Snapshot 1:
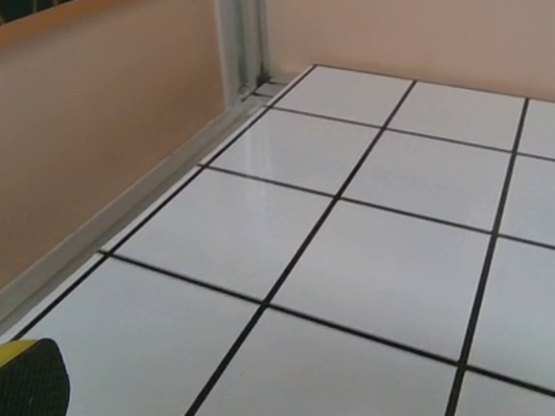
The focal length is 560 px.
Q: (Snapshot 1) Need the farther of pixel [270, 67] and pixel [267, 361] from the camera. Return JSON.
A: {"value": "pixel [270, 67]"}
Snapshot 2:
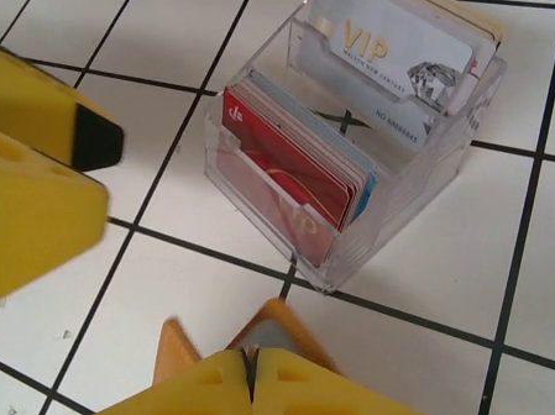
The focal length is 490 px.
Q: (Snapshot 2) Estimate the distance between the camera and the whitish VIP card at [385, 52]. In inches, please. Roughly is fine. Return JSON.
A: {"value_in": 9}
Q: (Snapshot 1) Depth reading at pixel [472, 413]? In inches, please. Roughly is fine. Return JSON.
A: {"value_in": 9}
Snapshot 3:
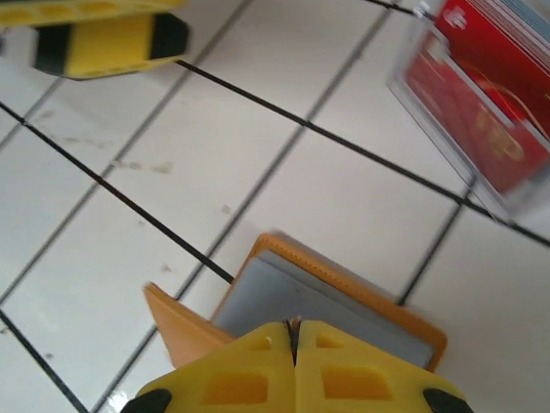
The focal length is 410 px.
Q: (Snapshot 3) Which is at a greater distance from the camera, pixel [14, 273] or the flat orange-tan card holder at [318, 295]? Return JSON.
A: {"value": "pixel [14, 273]"}
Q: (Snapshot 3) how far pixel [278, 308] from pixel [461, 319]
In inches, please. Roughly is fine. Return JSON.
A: {"value_in": 3}
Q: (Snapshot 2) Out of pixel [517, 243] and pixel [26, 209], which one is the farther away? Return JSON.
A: {"value": "pixel [517, 243]"}
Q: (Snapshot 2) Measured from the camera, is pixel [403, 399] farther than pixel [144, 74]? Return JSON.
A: {"value": false}
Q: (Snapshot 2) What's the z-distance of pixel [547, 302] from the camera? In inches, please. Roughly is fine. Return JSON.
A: {"value_in": 9}
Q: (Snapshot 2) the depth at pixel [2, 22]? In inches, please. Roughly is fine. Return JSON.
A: {"value_in": 16}
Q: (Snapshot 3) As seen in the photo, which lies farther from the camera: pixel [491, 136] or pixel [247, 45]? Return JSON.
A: {"value": "pixel [247, 45]"}
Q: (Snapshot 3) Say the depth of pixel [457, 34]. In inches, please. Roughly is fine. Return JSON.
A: {"value_in": 7}
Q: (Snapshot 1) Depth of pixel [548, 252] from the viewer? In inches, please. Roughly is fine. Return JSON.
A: {"value_in": 12}
